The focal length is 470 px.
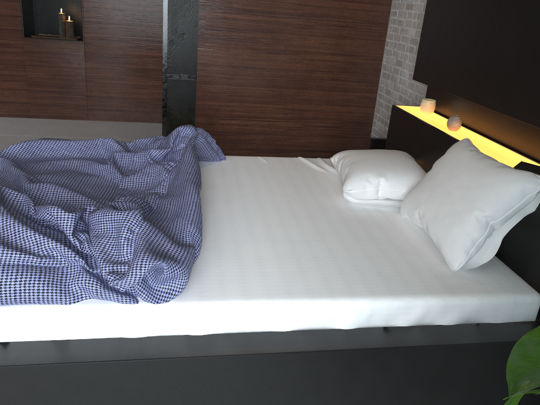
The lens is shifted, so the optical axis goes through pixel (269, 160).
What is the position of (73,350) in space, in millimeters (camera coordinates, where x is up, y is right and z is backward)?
(-546, -566, -1343)

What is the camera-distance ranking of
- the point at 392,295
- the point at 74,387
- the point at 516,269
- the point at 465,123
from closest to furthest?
the point at 74,387 < the point at 392,295 < the point at 516,269 < the point at 465,123

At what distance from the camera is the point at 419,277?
1.68 meters

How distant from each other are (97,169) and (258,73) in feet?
6.13

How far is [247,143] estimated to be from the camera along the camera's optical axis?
3.90 m

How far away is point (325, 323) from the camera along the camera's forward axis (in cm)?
152

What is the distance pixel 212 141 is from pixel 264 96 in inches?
50.3

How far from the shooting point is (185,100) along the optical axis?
3.80 m

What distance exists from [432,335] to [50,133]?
3.88 metres

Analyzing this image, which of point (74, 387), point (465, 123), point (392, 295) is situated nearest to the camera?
point (74, 387)

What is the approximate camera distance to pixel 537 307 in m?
1.64

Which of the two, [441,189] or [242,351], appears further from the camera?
[441,189]

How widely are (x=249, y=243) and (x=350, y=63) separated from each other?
7.92 feet

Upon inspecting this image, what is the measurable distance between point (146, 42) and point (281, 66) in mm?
1688

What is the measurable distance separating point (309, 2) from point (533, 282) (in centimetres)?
260

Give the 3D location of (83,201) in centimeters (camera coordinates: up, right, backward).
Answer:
(-15, -71, -178)

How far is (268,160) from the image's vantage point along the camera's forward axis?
2.77 m

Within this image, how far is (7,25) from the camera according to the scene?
174 inches

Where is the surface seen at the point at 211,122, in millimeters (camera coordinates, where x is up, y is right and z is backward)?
(316, -479, -3793)

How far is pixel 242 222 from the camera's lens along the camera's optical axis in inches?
77.6

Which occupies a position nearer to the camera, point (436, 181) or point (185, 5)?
point (436, 181)

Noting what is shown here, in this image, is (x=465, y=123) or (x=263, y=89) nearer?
(x=465, y=123)

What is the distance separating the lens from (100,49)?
4.63 m
